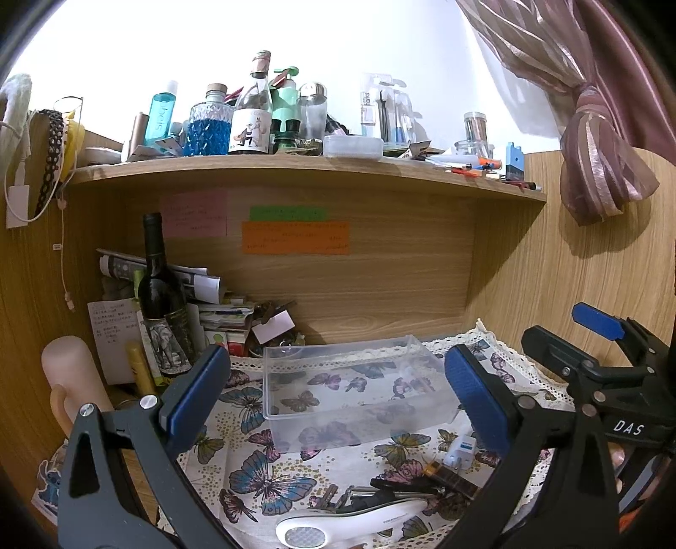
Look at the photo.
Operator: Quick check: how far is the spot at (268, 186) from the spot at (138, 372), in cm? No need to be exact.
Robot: 40 centimeters
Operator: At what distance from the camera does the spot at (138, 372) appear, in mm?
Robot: 299 millimeters
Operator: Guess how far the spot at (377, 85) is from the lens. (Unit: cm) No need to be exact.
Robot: 41 centimeters
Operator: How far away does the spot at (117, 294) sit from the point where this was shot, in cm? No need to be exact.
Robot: 31 centimeters
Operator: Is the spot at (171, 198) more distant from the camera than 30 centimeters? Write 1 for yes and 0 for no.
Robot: 1
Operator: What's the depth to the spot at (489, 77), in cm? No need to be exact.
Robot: 45 centimeters
